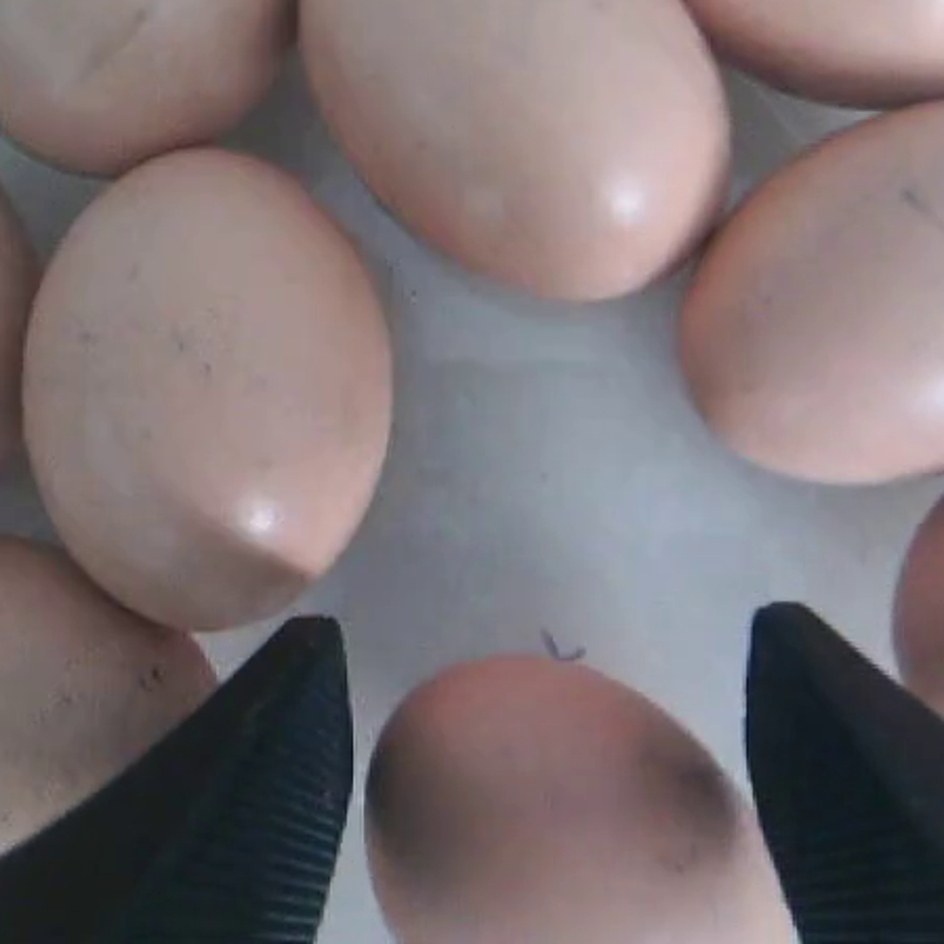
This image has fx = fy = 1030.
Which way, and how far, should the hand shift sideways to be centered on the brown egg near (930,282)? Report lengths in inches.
1.5 inches right
